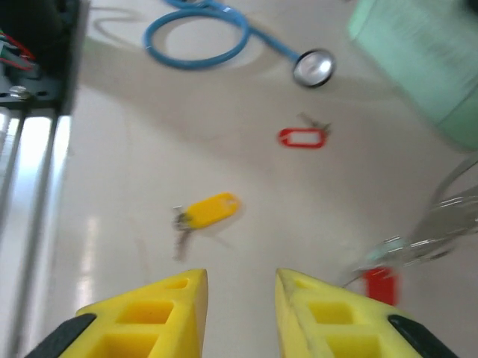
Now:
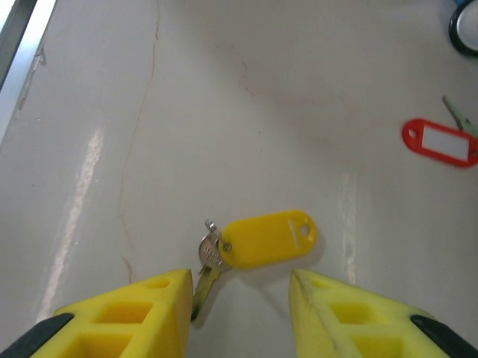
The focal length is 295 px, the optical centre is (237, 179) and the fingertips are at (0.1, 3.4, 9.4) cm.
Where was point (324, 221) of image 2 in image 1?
[241, 195]
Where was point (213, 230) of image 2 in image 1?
[180, 211]
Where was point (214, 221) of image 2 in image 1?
[180, 208]
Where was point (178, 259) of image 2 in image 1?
[165, 231]
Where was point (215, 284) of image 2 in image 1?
[187, 239]
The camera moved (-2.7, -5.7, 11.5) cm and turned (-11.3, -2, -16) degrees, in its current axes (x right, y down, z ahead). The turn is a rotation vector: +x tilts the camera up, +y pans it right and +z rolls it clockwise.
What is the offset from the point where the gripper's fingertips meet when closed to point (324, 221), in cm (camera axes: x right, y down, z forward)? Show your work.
In image 1: (241, 195)
Lens distortion: small
Without the rotation = (241, 195) rotated by (11.3, 2, 16) degrees = (255, 139)
Shift in y = 139 − 221 = -82 px
Pixels from centre = 139 − 179 = -40 px
Depth = (focal length × move down − pixels from centre × move ahead) / shift = (295 × (-5.7) − (-40) × 11.5) / (-82) = (-1681.5 − (-460)) / (-82) = -1221.5 / (-82) = 14.9 cm
Right of the camera = (x − centre x) × depth / focal length = (324 − 237) × 14.9 / 295 = 4.4 cm
Down from the camera = (y − centre y) × depth / focal length = (221 − 179) × 14.9 / 295 = 2.1 cm
From the fingertips = (right, down, depth) − fingertips = (4.4, 2.1, 14.9) − (0.1, 3.4, 9.4) = (4.3, -1.3, 5.5) cm
Is that point where the fingertips would close? no
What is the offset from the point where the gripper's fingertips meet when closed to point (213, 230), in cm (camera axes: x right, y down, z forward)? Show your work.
In image 1: (180, 211)
Lens distortion: small
Without the rotation = (180, 211) rotated by (11.3, 2, 16) degrees = (192, 138)
Shift in y = 138 − 230 = -92 px
Pixels from centre = 138 − 179 = -41 px
Depth = (focal length × move down − pixels from centre × move ahead) / shift = (295 × (-5.7) − (-41) × 11.5) / (-92) = (-1681.5 − (-471.5)) / (-92) = -1210 / (-92) = 13.2 cm
Right of the camera = (x − centre x) × depth / focal length = (213 − 237) × 13.2 / 295 = -1.1 cm
Down from the camera = (y − centre y) × depth / focal length = (230 − 179) × 13.2 / 295 = 2.3 cm
From the fingertips = (right, down, depth) − fingertips = (-1.1, 2.3, 13.2) − (0.1, 3.4, 9.4) = (-1.2, -1.1, 3.8) cm
Is that point where the fingertips would close? no
